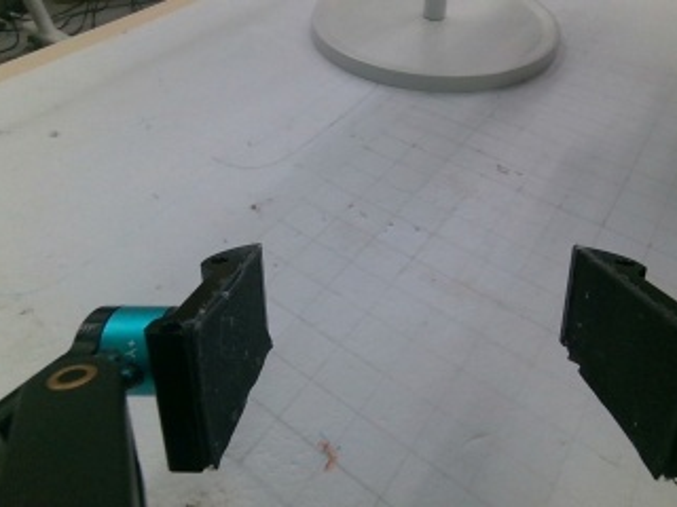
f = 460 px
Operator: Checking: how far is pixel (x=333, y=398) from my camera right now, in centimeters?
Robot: 18.1 cm
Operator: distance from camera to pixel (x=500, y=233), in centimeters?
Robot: 23.5 cm
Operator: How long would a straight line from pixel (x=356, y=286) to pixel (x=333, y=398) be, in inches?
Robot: 2.2 in
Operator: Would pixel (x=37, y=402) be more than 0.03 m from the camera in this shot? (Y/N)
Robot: Y
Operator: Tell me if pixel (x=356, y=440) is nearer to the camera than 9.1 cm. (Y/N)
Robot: N
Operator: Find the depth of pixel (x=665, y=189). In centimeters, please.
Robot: 25.3 cm
